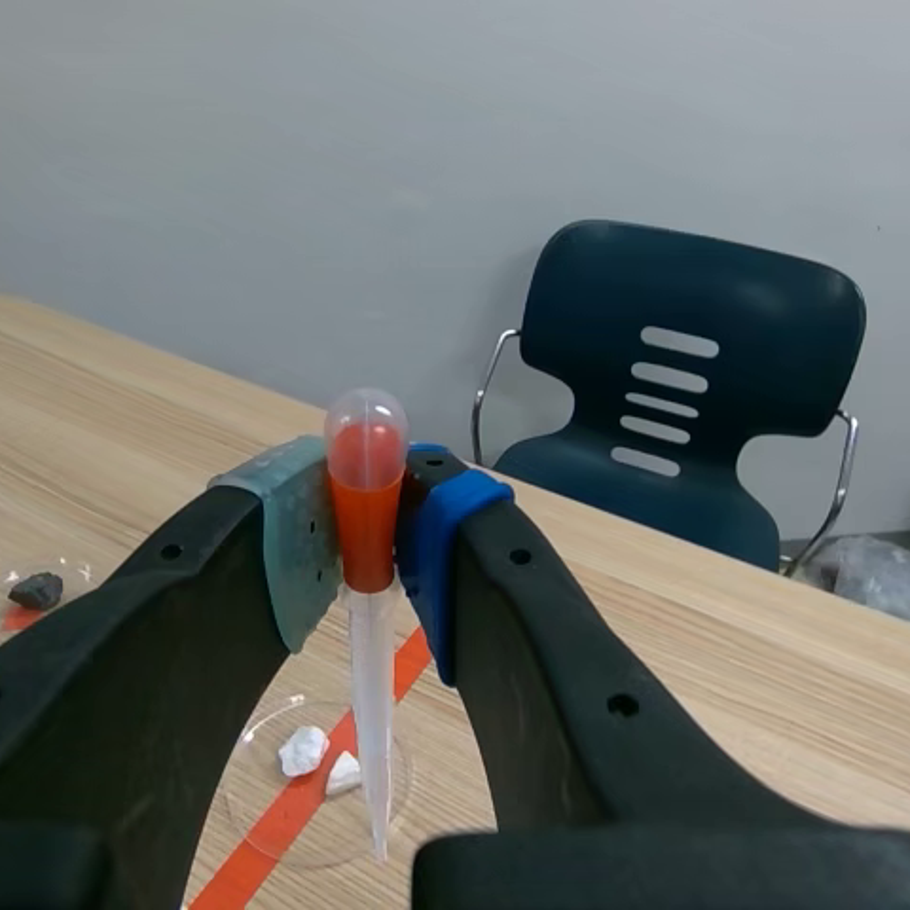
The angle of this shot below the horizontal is 32 deg.
